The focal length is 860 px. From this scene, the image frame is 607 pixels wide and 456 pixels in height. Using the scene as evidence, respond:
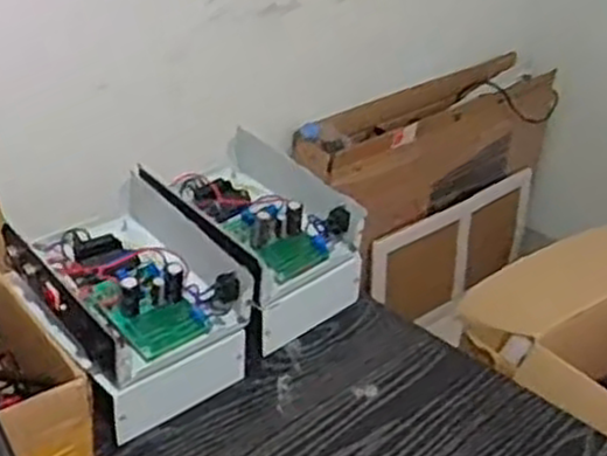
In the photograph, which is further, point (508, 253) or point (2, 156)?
point (508, 253)

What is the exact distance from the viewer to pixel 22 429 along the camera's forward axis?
63.6 centimetres

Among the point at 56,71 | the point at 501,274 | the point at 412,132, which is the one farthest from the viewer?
the point at 412,132

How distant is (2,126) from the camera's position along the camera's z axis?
1.326 metres

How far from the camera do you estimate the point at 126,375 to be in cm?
72.4

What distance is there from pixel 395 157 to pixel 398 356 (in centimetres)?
108.3

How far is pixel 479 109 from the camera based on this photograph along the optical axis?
6.345 feet

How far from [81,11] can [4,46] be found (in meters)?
0.127

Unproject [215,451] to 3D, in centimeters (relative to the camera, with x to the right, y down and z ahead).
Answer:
(-7.8, 19.9, 76.2)

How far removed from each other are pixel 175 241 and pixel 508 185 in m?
1.390

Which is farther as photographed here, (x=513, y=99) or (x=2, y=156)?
(x=513, y=99)

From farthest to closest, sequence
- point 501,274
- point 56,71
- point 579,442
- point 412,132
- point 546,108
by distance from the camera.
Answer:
1. point 546,108
2. point 412,132
3. point 501,274
4. point 56,71
5. point 579,442

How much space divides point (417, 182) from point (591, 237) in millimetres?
666

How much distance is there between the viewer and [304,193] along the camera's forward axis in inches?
36.69

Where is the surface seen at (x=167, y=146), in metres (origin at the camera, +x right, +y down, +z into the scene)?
(-0.218, -0.130, 1.374)

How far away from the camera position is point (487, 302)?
58.48 inches

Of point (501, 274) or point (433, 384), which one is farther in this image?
point (501, 274)

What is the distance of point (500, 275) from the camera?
4.781 feet

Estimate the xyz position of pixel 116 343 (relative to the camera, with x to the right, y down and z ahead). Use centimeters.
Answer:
(-15.6, 9.6, 71.6)

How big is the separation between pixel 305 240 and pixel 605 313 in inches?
25.14

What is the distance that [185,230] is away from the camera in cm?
84.4

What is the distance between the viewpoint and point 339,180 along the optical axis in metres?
1.781

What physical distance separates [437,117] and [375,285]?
0.396m
